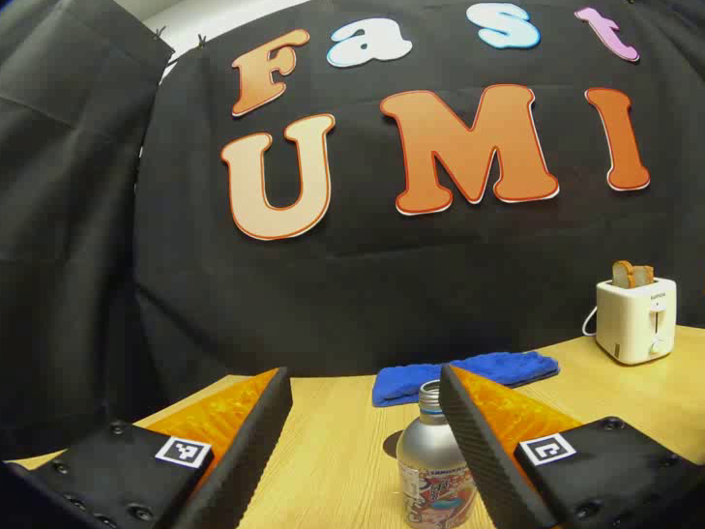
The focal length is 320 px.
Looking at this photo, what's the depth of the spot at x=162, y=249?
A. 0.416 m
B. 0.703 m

B

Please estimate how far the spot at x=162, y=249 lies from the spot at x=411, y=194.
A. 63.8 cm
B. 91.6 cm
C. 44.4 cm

A

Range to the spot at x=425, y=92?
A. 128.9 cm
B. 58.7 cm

B

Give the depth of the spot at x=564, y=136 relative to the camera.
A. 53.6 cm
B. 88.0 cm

A

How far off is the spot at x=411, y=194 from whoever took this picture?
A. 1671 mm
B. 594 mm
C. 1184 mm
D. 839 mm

B

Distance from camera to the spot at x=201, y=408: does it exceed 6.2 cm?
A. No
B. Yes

B

